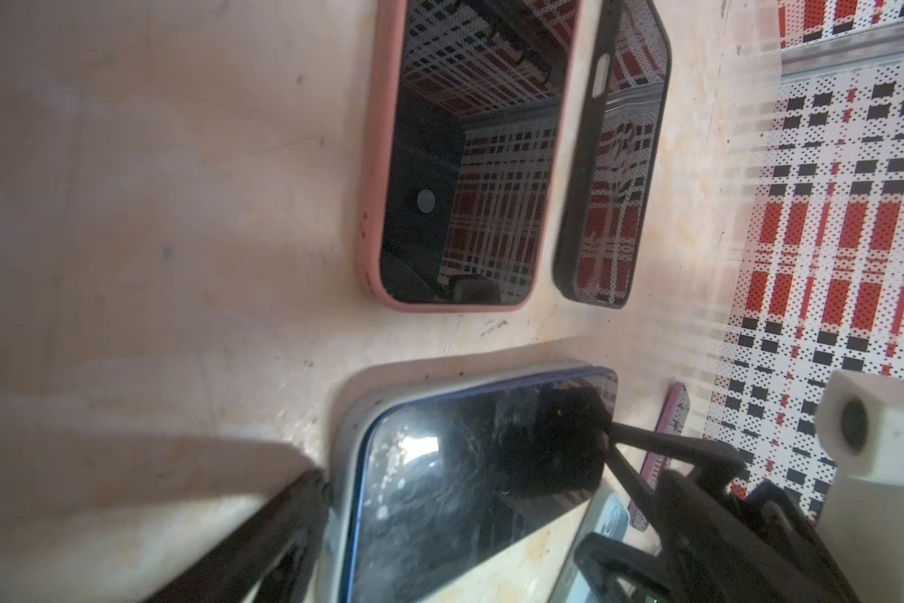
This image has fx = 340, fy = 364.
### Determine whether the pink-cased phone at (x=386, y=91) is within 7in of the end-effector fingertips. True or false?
True

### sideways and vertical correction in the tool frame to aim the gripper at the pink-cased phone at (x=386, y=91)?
Left 0.9in, up 3.7in

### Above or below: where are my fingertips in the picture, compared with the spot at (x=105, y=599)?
Above

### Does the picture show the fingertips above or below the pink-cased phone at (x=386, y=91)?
Below

